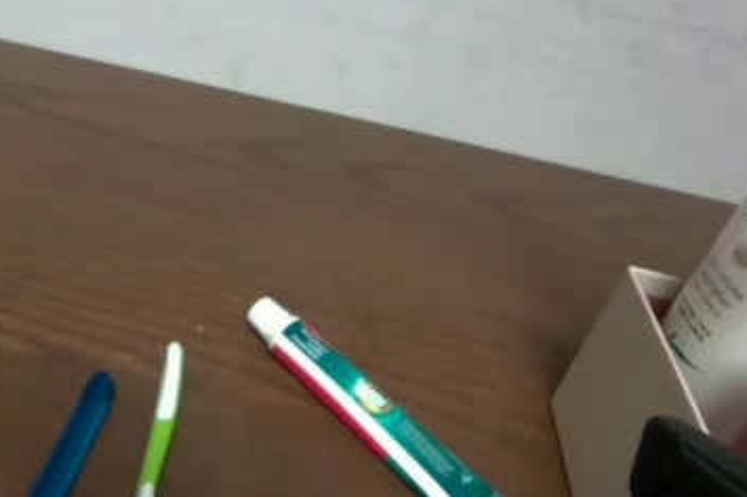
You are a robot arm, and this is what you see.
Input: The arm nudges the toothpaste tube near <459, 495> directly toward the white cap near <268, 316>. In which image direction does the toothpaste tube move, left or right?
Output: Left
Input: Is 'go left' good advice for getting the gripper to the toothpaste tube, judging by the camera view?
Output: No
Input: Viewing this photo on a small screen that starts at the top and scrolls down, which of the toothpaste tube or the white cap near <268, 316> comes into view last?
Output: The toothpaste tube
